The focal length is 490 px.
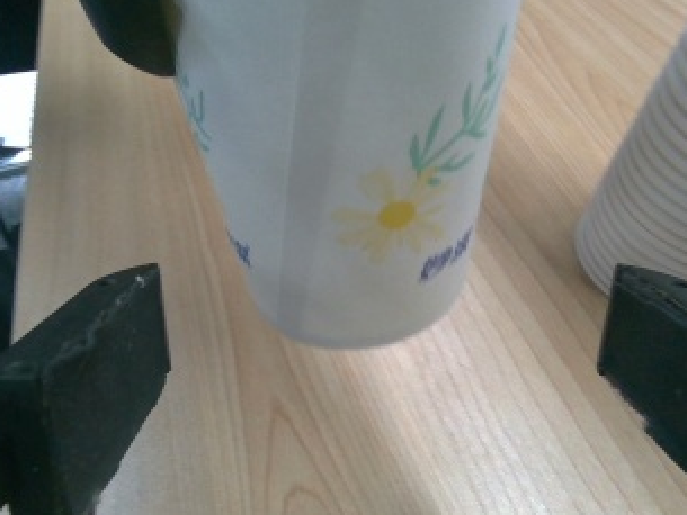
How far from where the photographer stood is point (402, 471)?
0.169m

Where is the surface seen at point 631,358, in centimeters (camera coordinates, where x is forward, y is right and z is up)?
(8.4, 4.9, -1.7)

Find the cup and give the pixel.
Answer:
(348, 156)

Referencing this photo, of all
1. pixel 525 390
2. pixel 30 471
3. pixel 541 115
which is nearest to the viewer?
pixel 30 471

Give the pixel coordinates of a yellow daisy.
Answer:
[395, 217]

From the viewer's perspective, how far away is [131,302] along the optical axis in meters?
0.081

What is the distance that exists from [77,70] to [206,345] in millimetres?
236

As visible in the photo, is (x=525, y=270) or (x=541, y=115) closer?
(x=525, y=270)

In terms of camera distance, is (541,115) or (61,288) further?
(541,115)

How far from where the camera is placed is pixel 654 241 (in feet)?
0.570

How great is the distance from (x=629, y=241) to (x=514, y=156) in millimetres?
91

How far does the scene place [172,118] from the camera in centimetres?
28.8

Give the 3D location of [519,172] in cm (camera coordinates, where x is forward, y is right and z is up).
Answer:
(25.3, 9.1, 4.4)

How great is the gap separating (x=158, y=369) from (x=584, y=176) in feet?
0.761

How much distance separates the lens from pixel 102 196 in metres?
0.252

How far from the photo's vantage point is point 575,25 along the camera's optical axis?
334mm

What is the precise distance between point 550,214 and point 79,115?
0.898 ft

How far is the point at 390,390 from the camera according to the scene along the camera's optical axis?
0.186 metres

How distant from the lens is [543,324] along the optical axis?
0.200 metres
